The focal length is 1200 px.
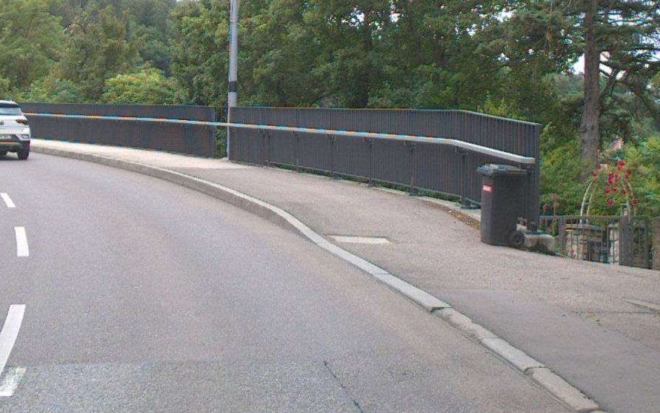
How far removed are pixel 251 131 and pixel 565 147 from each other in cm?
732

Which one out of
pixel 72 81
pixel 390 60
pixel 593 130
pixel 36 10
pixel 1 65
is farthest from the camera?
pixel 1 65

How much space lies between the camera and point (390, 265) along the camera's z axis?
11.9m

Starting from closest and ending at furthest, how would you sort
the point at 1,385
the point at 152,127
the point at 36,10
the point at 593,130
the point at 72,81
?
the point at 1,385 < the point at 593,130 < the point at 152,127 < the point at 72,81 < the point at 36,10

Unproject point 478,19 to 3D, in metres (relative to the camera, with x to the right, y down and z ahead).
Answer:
(3.49, -4.17, 27.94)

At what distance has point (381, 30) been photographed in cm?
3253

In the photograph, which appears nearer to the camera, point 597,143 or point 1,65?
point 597,143

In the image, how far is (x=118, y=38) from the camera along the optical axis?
159ft

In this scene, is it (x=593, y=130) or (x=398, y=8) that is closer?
(x=593, y=130)

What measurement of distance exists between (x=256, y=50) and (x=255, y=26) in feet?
10.9

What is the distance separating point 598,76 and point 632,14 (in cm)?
269

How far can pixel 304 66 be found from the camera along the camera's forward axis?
108ft

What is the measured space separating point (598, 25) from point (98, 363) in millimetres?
20063

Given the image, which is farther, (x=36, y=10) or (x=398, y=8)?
(x=36, y=10)

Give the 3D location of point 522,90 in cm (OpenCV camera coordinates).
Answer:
(509, -293, 3175)

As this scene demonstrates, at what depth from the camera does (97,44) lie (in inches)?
1919

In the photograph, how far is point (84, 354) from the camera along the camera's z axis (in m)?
7.75

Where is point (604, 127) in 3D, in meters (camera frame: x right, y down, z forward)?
(6.74, -1.86, 29.58)

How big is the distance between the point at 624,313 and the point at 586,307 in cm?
30

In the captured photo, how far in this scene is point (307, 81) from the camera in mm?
35202

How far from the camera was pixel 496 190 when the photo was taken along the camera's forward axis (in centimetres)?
1464

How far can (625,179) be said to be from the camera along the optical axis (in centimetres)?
2226

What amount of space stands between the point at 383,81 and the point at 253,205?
43.0 feet
